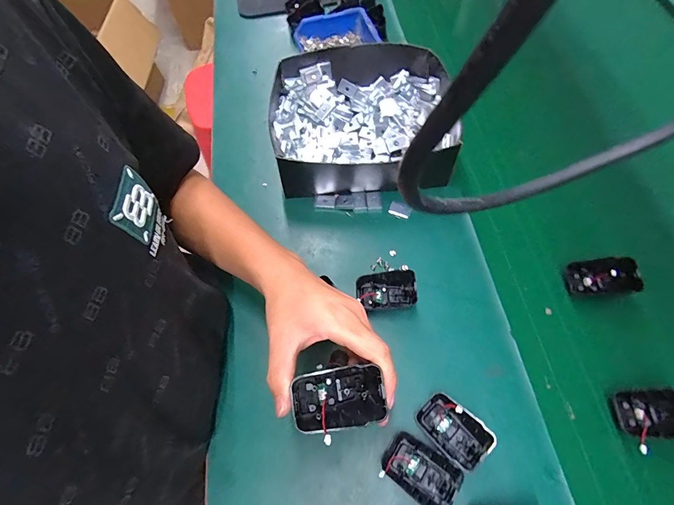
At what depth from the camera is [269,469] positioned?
36.2 cm

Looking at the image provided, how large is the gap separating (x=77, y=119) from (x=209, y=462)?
1.080 ft

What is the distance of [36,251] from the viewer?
17.7 centimetres

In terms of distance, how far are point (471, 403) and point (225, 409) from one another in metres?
0.261

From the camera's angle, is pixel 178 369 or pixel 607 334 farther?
pixel 607 334

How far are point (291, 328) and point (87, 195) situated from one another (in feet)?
0.536

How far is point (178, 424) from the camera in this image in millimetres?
288

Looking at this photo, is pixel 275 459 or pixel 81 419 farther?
pixel 275 459

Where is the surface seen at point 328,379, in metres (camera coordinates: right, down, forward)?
(-0.007, 0.102, 0.286)

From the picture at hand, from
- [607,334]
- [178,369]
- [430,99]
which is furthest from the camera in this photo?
[430,99]

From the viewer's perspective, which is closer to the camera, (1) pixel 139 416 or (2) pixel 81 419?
(2) pixel 81 419

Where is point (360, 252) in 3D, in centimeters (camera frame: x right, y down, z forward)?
(3.1, 0.0, 46.5)

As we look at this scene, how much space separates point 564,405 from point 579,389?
26 millimetres

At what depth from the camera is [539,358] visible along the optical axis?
0.406 metres

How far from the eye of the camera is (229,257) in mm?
354

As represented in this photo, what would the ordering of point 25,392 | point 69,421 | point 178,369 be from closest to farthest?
point 25,392
point 69,421
point 178,369

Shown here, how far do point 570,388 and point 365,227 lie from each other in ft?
0.977

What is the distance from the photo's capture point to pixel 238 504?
0.352m

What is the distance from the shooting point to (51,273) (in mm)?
183

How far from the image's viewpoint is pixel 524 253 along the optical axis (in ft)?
1.502

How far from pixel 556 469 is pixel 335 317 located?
0.923ft

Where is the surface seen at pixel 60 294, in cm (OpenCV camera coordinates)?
(-14.4, 2.2, 18.7)

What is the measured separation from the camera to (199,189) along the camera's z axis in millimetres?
383
